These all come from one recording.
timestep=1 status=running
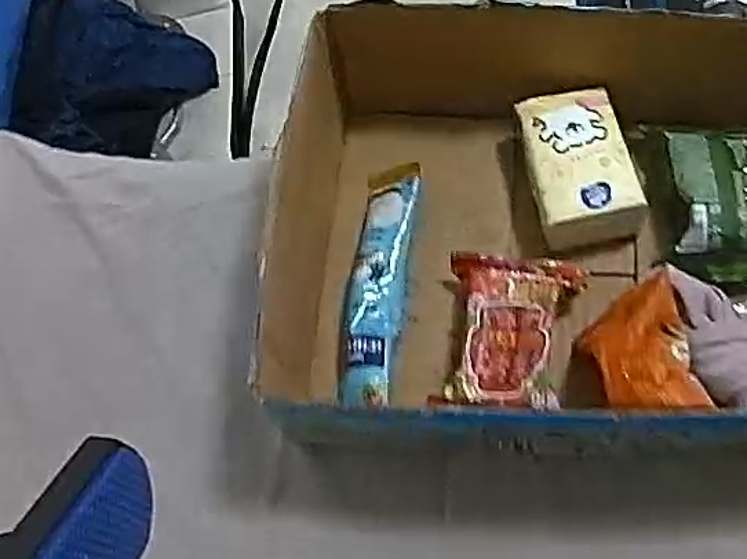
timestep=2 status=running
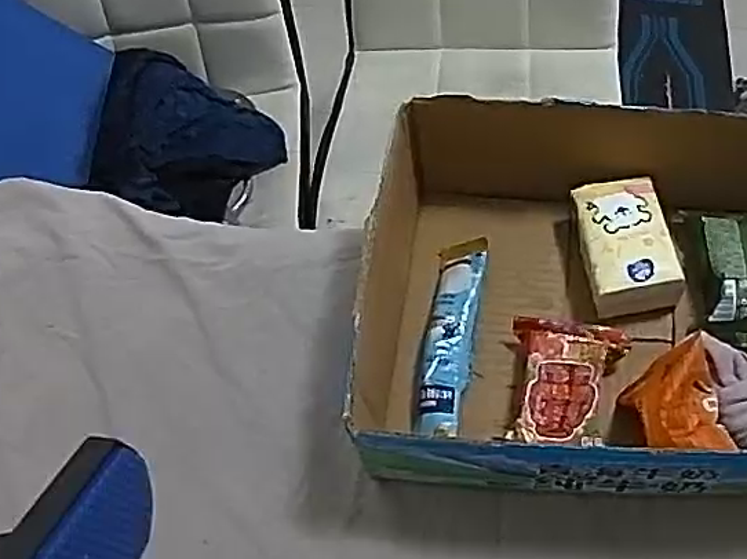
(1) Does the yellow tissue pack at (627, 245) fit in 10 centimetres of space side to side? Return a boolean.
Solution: true
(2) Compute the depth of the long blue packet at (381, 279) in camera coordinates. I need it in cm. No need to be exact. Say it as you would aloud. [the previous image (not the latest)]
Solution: forty-eight centimetres
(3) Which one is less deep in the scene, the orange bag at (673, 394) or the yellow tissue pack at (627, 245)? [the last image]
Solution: the orange bag
